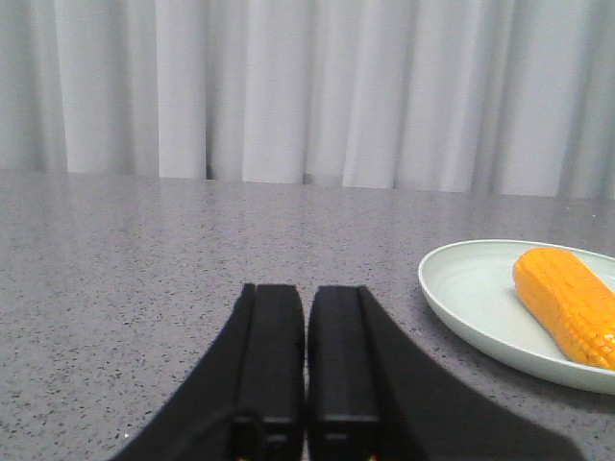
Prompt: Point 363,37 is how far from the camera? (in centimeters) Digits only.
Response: 64.9

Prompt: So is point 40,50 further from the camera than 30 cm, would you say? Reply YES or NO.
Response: YES

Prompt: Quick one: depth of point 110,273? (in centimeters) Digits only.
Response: 40.2

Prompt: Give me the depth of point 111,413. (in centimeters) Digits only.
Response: 24.0

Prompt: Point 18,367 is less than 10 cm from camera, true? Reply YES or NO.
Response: NO

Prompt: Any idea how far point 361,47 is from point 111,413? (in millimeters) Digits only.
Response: 556

